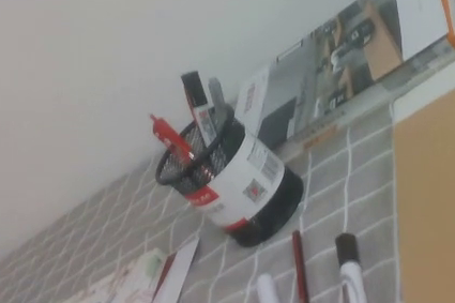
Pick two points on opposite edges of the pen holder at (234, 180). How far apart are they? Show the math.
True size ≈ 13.0 cm
Opposite edges: (181, 134), (287, 220)
Size in pixels = √((287 − 181)² + (220 − 134)²) = 136 px
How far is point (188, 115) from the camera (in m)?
0.93
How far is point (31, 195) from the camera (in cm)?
102.8
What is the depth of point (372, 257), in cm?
44.6
